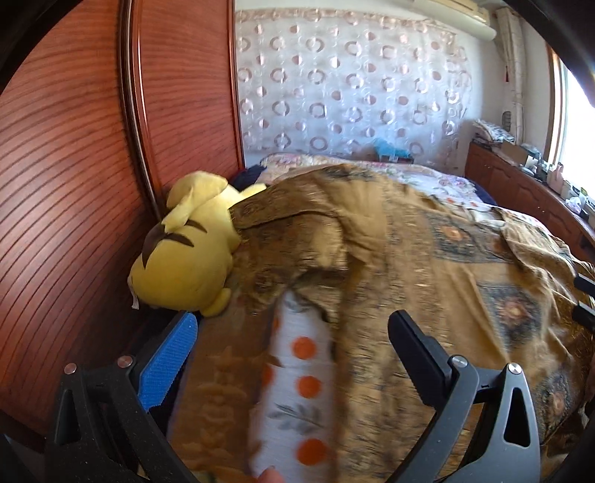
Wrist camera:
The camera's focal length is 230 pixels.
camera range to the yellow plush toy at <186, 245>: 40.4cm
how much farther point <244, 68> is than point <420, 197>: 117.1cm
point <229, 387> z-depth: 34.8cm
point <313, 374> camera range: 15.2cm
